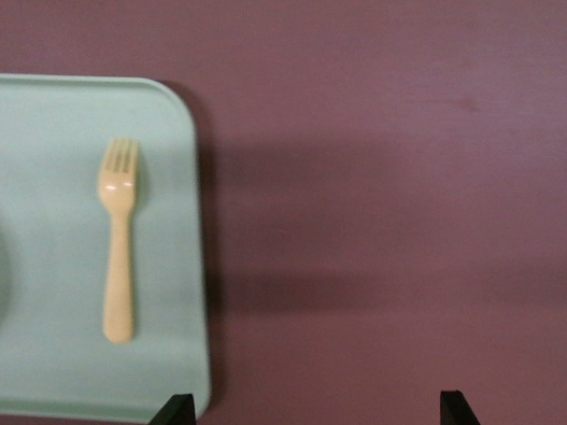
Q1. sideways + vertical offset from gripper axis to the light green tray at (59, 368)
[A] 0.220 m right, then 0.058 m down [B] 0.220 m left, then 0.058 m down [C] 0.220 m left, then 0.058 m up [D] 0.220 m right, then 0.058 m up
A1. B

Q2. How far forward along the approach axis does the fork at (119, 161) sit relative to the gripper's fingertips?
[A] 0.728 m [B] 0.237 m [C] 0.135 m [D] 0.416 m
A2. C

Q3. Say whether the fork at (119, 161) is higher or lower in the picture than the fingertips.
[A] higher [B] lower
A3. A

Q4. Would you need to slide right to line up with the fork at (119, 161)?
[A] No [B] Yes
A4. A

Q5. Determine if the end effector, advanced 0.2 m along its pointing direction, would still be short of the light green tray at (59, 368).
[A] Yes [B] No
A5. B

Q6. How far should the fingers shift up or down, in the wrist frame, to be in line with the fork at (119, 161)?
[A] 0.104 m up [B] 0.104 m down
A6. A

